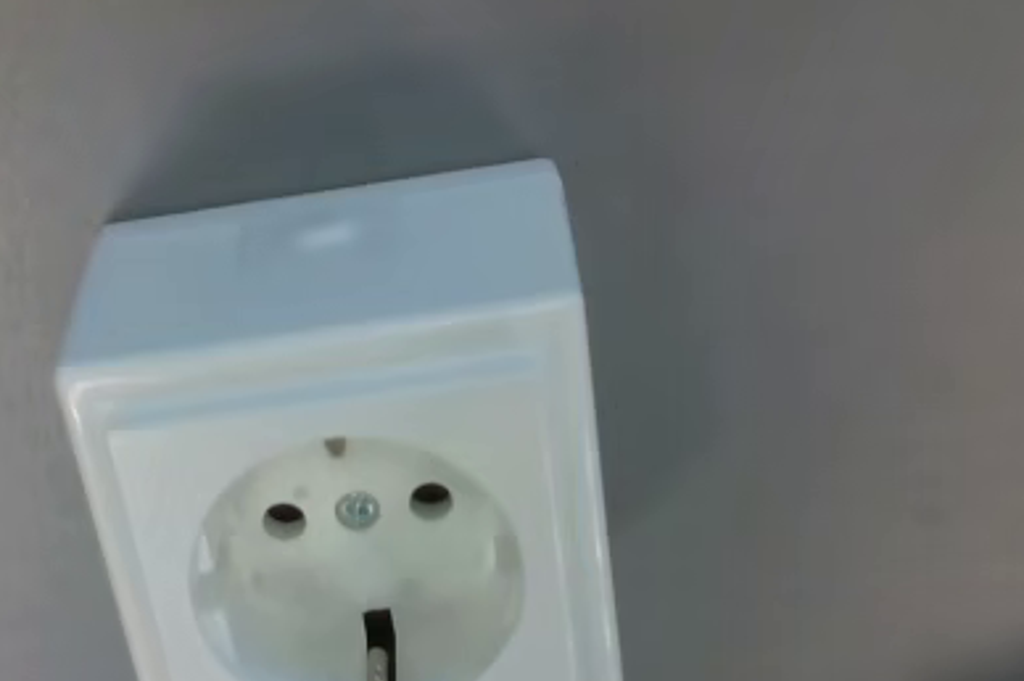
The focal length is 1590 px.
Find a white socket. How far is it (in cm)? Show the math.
Pixel: (328, 407)
Opposite edges: (94, 509), (596, 441)
Span in pixels = √((596 − 94)² + (509 − 441)²) = 507 px
Real span ≈ 5.9 cm
Distance = focal length × real span ÷ span in pixels = 1590 × 5.9 ÷ 507 = 18.5 cm
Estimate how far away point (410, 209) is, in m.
0.205
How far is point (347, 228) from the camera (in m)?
0.203
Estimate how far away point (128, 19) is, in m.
0.206
